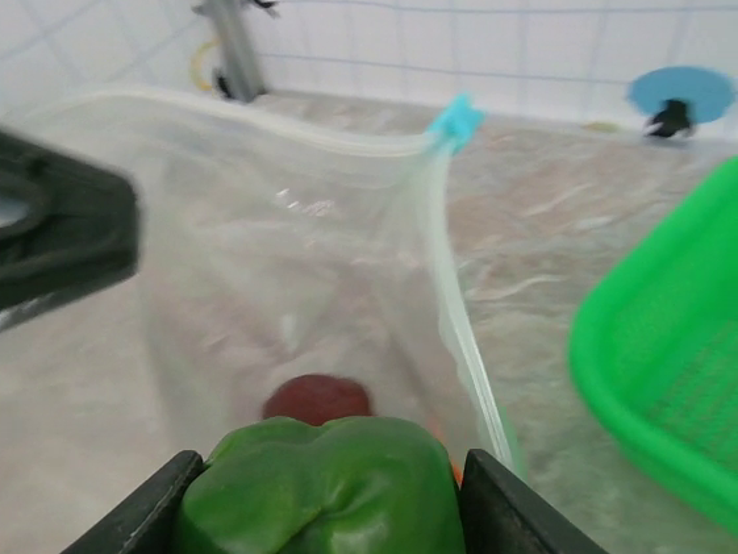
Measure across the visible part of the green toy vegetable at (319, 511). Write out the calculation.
Real size ~ 4.4 cm
Edge pixels: (179, 511), (458, 511)
Apparent size = 458 - 179 = 279 px
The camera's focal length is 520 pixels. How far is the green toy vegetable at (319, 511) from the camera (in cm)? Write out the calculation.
Depth = focal length * real size / apparent size = 520 * 4.4 / 279 = 8.2 cm
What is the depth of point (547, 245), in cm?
45.4
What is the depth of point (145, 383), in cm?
46.5
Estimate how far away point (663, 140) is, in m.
0.526
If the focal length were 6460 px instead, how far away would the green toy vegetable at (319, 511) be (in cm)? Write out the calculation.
Depth = focal length * real size / apparent size = 6460 * 4.4 / 279 = 101.9 cm
